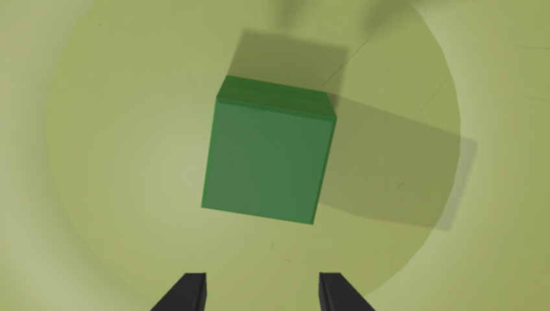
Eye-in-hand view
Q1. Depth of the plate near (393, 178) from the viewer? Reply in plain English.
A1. From the lens, the plate near (393, 178) is about 0.191 meters away.

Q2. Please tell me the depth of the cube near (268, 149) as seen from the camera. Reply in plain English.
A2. In camera coordinates, the cube near (268, 149) has a depth of 0.149 meters.

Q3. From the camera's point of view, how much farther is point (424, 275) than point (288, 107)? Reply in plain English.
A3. The range offset of point (424, 275) beyond point (288, 107) is 0.055 meters.

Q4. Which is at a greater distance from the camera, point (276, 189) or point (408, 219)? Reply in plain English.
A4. When point (276, 189) and point (408, 219) are compared by camera distance, the farther is point (408, 219).

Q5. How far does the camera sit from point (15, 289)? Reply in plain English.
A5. The image puts point (15, 289) at a depth of 0.199 meters.

